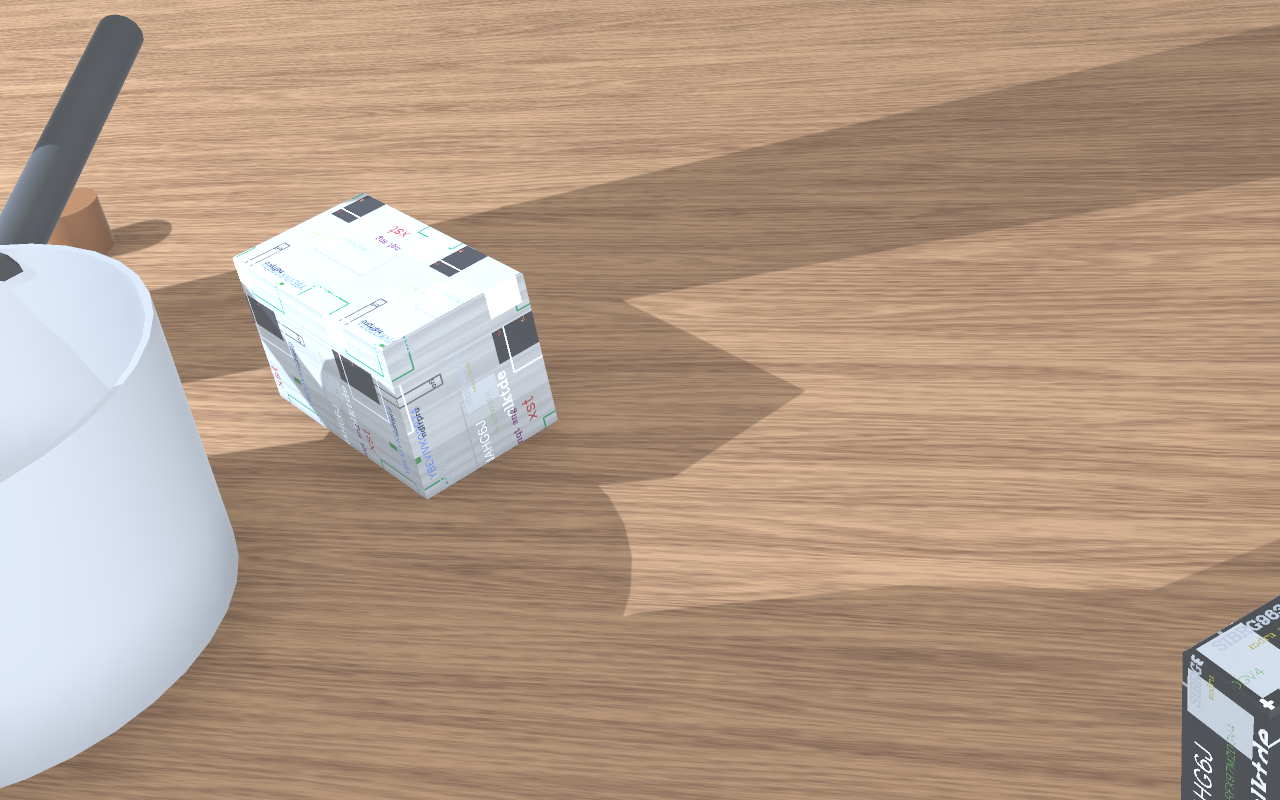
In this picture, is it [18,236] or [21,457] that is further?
[21,457]

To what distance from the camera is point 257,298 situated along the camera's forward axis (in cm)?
75.0

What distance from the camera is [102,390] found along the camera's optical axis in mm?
731

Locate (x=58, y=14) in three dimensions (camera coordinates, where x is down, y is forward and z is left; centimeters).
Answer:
(-28.6, 128.4, 43.1)

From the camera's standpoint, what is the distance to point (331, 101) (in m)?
1.063

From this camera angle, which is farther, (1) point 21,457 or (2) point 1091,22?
(2) point 1091,22

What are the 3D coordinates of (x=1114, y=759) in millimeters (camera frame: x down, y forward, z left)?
(111, 536, -147)

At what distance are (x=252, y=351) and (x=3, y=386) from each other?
0.127 metres

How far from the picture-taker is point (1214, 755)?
0.449 meters

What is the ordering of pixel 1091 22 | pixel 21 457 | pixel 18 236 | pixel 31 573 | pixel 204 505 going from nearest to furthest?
pixel 31 573 → pixel 204 505 → pixel 18 236 → pixel 21 457 → pixel 1091 22

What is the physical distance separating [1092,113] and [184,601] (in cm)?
51.7

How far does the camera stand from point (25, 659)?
1.931ft

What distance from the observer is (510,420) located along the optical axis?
720 mm

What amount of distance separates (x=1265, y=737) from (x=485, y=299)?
0.362m

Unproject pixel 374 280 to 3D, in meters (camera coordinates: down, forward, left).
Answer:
(-0.049, 0.711, 0.109)

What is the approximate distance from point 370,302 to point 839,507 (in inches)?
8.04

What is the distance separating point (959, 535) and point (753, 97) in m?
0.402

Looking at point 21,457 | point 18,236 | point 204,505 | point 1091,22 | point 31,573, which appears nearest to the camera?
point 31,573

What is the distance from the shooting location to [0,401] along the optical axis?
0.742m

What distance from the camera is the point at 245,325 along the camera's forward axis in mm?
852

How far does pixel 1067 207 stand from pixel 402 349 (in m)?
0.332

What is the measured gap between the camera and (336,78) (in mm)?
1092
